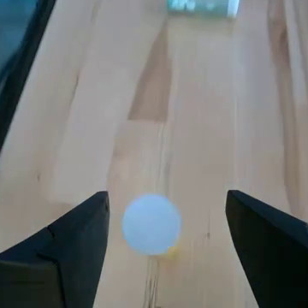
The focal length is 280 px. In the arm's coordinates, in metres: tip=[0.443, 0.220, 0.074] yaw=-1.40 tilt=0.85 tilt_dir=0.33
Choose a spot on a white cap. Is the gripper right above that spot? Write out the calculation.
White cap: at (152, 224)
Spot straight below the gripper: (176, 214)
Error right in the picture ≈ -0.011 m
Error up in the picture ≈ -0.004 m
Picture right, in the arm's axes = (cos(yaw), sin(yaw)) = (cos(-1.40), sin(-1.40)) = (0.170, -0.985)
Picture up, in the arm's axes = (-sin(yaw), cos(yaw)) = (0.985, 0.170)
Move = error right × picture right + error up × picture up = -0.011 × (0.170, -0.985) + (-0.004) × (0.985, 0.170) = (-0.006, 0.010) m
Goal = tip + move = (0.443, 0.220) + (-0.006, 0.010) = (0.437, 0.230) m
Distance to move = √((-0.006)² + 0.010²) = 0.012 m
Lined up (within 0.02 m)? 0.012 < 0.02, so yes
